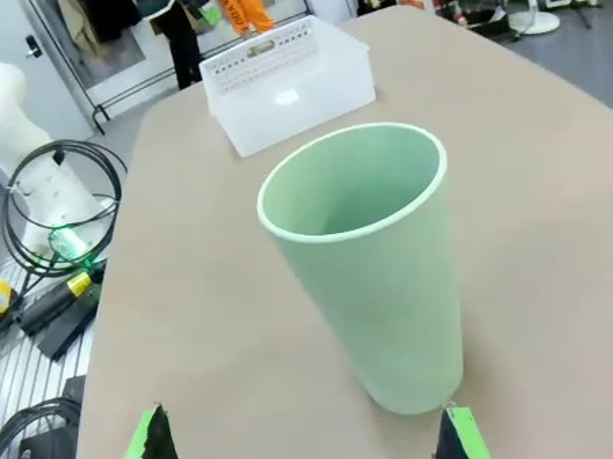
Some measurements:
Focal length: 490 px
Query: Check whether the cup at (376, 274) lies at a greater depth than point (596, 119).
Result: No.
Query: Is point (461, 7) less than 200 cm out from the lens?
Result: No.
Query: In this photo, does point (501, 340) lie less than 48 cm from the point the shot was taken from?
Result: Yes.
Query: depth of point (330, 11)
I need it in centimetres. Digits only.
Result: 366.5
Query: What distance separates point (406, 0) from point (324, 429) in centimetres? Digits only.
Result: 321.8
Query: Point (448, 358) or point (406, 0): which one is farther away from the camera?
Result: point (406, 0)
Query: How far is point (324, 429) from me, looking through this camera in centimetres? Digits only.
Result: 29.9
